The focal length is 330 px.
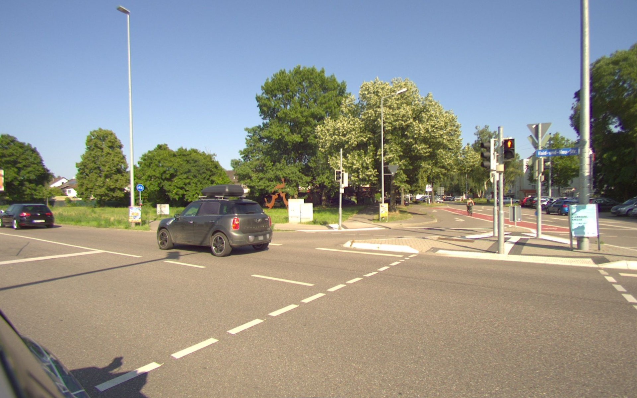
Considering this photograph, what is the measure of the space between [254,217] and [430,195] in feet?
221

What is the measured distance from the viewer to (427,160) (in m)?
26.3

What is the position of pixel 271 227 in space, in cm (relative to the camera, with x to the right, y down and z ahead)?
(-107, 74, 847)

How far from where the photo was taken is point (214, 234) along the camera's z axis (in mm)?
8960

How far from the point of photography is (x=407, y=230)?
1807 centimetres

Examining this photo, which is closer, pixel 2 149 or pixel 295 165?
pixel 295 165

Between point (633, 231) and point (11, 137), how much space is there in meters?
97.5

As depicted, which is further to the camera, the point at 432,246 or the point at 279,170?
the point at 279,170

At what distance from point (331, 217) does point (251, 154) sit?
31.4 m

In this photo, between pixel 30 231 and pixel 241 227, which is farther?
pixel 30 231

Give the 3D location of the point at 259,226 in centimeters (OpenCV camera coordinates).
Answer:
(-136, 69, 827)

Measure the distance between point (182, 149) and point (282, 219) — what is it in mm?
52279

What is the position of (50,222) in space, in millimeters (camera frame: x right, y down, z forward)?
(-14321, 1288, 18030)

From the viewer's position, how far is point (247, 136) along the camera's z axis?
51.9 metres

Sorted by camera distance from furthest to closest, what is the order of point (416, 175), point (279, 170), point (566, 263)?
point (279, 170) > point (416, 175) > point (566, 263)

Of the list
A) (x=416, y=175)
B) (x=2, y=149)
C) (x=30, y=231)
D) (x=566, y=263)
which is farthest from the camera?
(x=2, y=149)

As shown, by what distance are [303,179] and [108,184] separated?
39.5 metres

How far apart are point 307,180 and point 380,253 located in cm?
3707

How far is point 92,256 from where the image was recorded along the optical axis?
9029mm

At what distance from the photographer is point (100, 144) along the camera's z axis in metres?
61.9

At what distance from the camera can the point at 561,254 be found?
345 inches

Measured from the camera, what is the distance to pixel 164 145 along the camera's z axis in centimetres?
6039

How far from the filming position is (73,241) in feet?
40.8
